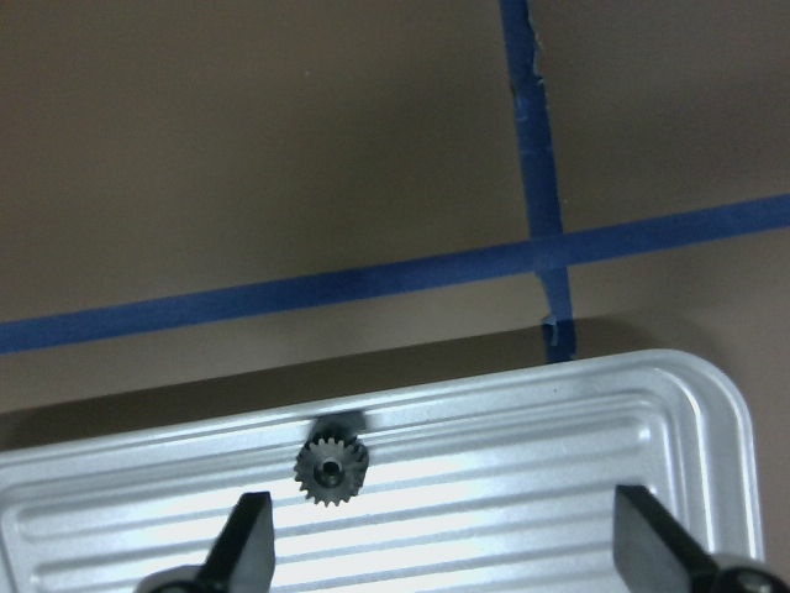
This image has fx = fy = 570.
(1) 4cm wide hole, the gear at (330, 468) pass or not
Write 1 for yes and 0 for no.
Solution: 1
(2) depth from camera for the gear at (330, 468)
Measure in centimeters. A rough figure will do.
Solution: The camera is 18cm from the gear at (330, 468).
